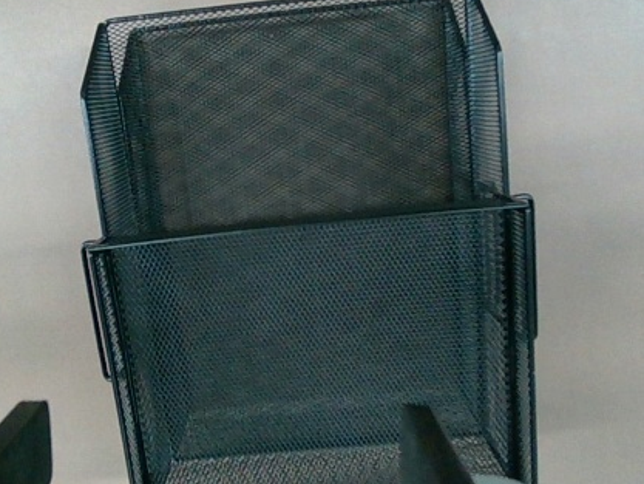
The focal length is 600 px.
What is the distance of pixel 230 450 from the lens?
1.528 feet

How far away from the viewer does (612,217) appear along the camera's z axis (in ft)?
1.625

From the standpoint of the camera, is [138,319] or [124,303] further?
[138,319]

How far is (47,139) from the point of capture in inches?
17.96

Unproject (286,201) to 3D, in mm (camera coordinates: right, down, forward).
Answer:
(-29, -32, 477)

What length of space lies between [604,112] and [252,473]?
37.9 centimetres

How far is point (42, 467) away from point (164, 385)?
322 mm

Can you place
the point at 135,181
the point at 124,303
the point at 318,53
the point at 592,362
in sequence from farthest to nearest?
the point at 592,362, the point at 318,53, the point at 135,181, the point at 124,303

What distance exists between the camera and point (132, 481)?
1.215 feet

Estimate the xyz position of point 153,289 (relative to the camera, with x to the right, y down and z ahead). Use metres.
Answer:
(-0.124, 0.035, 0.432)

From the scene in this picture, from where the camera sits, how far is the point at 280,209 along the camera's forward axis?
1.570ft

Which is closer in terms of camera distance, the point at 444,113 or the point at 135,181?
the point at 135,181

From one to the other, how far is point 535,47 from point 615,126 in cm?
8.9

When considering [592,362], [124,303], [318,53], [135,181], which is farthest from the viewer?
[592,362]

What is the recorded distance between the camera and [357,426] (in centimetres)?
48.9

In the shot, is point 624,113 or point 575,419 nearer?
point 624,113

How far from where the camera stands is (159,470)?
0.413 metres

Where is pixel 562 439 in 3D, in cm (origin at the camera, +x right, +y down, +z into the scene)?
(20.5, 16.8, 54.0)

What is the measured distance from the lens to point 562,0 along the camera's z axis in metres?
0.454

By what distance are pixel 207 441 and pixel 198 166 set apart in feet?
0.718

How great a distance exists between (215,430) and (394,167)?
0.843ft

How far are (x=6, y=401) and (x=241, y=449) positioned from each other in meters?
0.217

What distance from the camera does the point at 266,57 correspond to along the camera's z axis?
1.471ft
